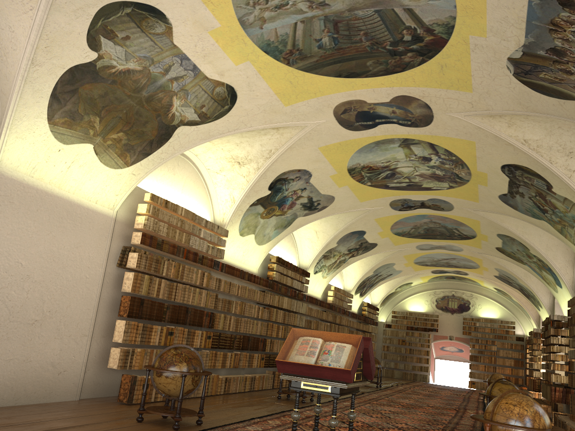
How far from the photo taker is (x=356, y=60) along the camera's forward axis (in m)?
10.3

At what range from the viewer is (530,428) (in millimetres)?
6675

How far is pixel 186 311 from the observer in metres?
13.3

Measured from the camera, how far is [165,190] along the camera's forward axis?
13.4m

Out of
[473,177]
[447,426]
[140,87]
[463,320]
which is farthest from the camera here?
[463,320]

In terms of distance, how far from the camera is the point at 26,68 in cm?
830

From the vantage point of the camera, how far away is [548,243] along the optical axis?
729 inches

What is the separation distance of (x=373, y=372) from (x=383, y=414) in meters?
5.95

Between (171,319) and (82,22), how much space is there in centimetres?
729

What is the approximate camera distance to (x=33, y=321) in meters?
9.54

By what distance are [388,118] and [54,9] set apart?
7.90 m

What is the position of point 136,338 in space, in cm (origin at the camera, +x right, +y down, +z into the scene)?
(-348, 261, 1148)

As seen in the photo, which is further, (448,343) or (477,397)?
(448,343)

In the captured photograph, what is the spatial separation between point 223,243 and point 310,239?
7703mm

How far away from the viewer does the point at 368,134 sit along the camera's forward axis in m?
13.7

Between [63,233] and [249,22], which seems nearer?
[249,22]

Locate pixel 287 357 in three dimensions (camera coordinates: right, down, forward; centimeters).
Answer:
(0, 213, 800)

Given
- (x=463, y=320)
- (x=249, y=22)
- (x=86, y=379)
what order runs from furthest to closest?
(x=463, y=320)
(x=86, y=379)
(x=249, y=22)

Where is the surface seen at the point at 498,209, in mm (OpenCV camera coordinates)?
(7289, -547, 17165)

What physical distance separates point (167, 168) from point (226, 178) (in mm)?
2102

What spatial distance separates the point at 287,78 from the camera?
10900 millimetres

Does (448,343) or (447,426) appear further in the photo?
(448,343)

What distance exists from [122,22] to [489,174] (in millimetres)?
10678
